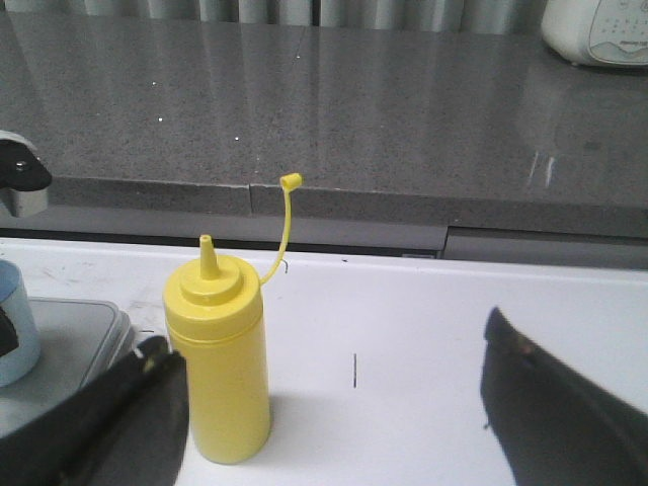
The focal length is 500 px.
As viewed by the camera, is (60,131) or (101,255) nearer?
(101,255)

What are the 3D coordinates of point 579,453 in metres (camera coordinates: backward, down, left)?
(-0.074, 0.033, -0.038)

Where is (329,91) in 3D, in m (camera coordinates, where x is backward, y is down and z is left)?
(-0.755, -0.211, -0.013)

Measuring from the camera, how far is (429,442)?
40.7cm

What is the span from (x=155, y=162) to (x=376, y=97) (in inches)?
13.45

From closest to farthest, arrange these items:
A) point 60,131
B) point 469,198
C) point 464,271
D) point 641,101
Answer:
point 469,198, point 464,271, point 60,131, point 641,101

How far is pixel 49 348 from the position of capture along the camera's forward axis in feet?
1.39

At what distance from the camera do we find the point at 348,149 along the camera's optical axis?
61.1 centimetres

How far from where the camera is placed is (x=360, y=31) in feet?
3.33

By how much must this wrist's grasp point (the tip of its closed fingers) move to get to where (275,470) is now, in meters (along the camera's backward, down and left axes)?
(-0.268, 0.151, 0.038)

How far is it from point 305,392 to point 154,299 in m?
0.20

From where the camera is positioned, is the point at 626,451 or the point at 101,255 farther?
the point at 101,255

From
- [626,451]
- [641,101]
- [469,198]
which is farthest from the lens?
[641,101]

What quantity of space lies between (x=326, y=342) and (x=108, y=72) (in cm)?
58.1

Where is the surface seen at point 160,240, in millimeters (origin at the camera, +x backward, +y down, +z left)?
(-602, 11, 193)

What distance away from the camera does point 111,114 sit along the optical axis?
26.36 inches

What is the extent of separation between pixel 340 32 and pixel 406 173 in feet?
1.81

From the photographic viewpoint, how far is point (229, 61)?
0.85 metres

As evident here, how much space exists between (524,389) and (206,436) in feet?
1.06

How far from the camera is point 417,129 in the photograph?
66.0 cm

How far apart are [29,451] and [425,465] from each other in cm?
37.7

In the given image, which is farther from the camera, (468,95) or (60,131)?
(468,95)

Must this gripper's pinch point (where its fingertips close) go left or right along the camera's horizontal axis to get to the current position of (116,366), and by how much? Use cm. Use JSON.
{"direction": "left", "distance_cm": 4.2}

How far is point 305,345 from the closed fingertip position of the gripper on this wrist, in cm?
37.6

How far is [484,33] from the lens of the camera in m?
1.02

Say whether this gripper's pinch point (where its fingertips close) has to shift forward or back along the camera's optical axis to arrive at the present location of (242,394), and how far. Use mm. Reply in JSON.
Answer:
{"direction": "forward", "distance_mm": 225}

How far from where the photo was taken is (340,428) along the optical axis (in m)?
0.41
